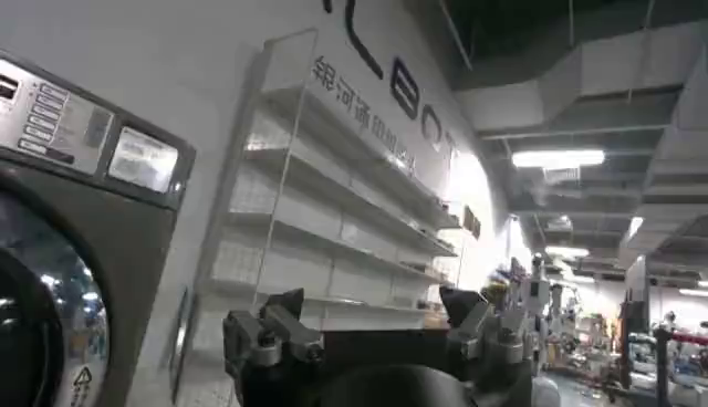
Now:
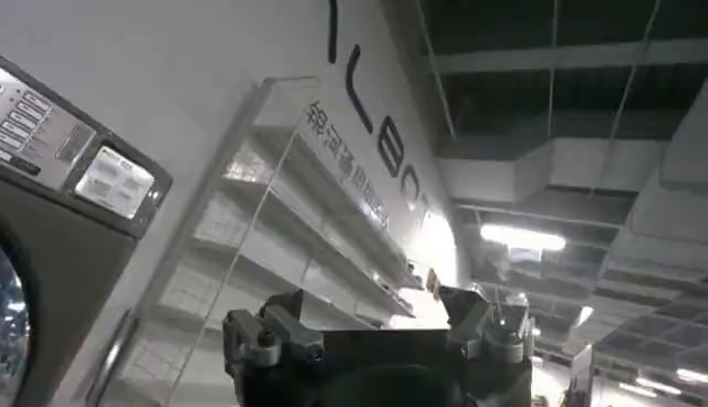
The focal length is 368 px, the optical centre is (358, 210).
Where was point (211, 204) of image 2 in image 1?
[239, 177]
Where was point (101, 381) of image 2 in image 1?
[177, 352]
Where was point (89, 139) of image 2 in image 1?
[109, 122]
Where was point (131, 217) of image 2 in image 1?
[164, 191]
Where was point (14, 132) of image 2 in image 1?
[42, 125]
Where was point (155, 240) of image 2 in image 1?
[195, 220]
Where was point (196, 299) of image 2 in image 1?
[244, 268]
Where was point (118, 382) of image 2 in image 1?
[193, 352]
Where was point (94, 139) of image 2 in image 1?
[114, 122]
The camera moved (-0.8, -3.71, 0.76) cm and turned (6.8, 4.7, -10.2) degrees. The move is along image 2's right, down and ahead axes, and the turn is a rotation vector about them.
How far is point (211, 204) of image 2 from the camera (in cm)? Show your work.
Match in image 1: (239, 177)
Lens distortion: small
Without the rotation = (239, 177) rotated by (-6.8, -4.7, 10.2) degrees = (210, 196)
Disparity in y = 196 − 204 = -8 px, too small to triangulate
Depth ≈ 184.9 cm
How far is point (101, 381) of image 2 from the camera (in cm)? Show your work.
Match in image 1: (177, 352)
Lens distortion: small
Without the rotation = (177, 352) rotated by (-6.8, -4.7, 10.2) degrees = (98, 372)
Disparity in y = 372 − 381 = -9 px, too small to triangulate
Depth ≈ 144.1 cm
